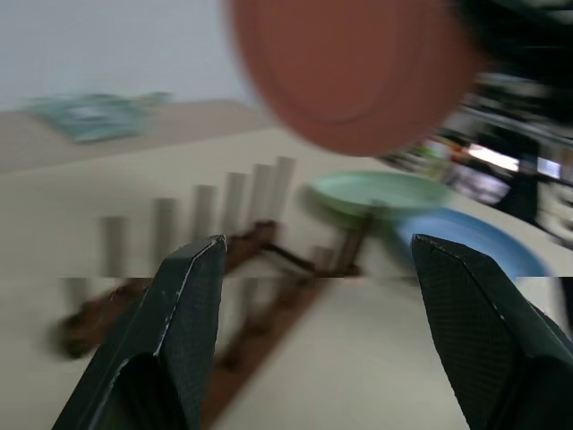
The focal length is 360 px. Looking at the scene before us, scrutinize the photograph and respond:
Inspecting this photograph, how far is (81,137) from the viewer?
49.2cm

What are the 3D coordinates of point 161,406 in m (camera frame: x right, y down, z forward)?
(-0.022, 0.034, 0.063)

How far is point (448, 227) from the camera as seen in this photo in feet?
1.695

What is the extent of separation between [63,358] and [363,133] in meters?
0.247

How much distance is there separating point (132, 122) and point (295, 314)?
501 mm

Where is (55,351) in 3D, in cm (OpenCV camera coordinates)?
(-14.5, 8.5, 22.1)

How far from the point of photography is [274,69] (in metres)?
0.265

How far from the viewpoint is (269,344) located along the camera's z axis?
0.793 feet

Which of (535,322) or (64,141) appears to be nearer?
(535,322)

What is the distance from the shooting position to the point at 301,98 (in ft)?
0.874

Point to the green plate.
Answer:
(379, 192)

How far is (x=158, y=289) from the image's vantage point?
69 millimetres

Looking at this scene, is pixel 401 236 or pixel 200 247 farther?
pixel 401 236

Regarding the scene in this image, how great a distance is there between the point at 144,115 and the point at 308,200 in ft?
1.246

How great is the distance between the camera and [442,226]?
20.25 inches

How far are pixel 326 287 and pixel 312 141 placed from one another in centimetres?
13.5

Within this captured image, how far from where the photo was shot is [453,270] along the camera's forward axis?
0.080 metres
